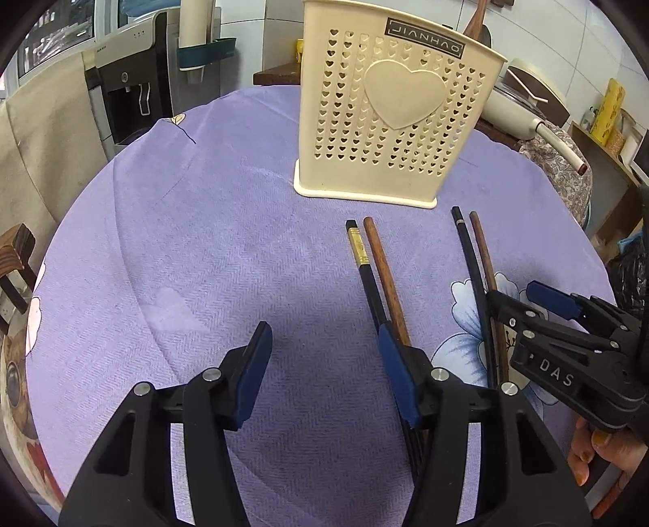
Prompt: Check if point (246, 341) is closer to camera than point (360, 443).
A) Yes B) No
Response: B

Prompt: Checking: how far is point (282, 254) from point (246, 341)?
A) 1.7 inches B) 0.8 inches C) 1.1 inches D) 2.4 inches
Response: D

Prompt: From where the camera is, is point (172, 294) the more distant one compared to point (245, 148)?
A) Yes B) No
Response: B

Prompt: How far back from the lens is point (282, 254)?
A) 6.3 inches B) 3.7 inches C) 2.2 inches D) 1.3 inches
Response: A

Prompt: Point (362, 84) — depth?
A) 2.5 inches B) 4.9 inches
Response: B

Prompt: Point (240, 380) — depth?
A) 1.7 inches B) 2.9 inches C) 0.6 inches D) 1.0 inches
Response: B

Prompt: Please compute the straight-line distance between point (245, 148) and point (360, 443).
A) 10.6 inches B) 20.7 inches
Response: A

